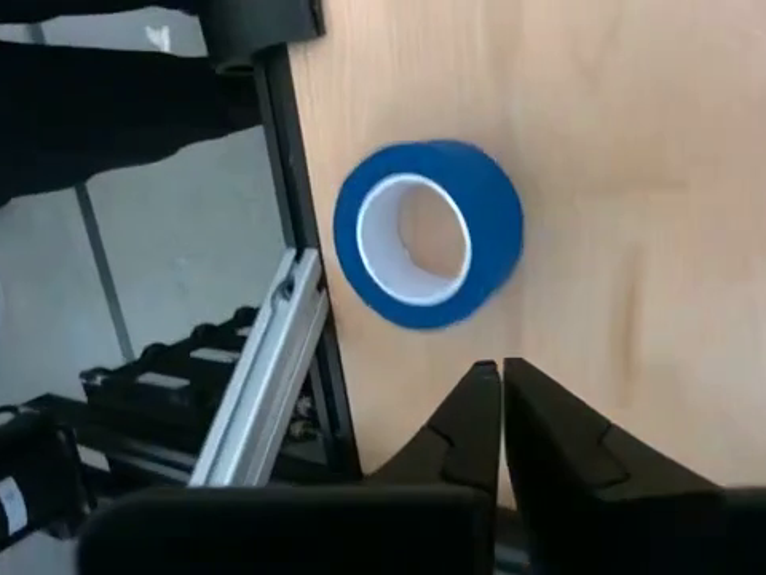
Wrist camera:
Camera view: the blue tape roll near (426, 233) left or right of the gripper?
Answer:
left
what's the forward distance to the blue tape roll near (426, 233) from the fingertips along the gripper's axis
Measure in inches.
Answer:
4
